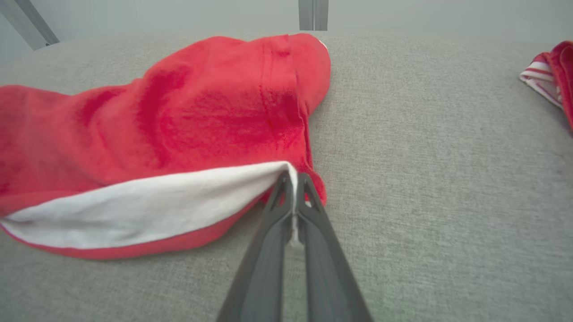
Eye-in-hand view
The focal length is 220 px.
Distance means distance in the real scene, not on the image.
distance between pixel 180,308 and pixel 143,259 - 36 mm
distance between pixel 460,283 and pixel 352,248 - 52 mm
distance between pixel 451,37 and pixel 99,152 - 387 mm
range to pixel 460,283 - 102 mm
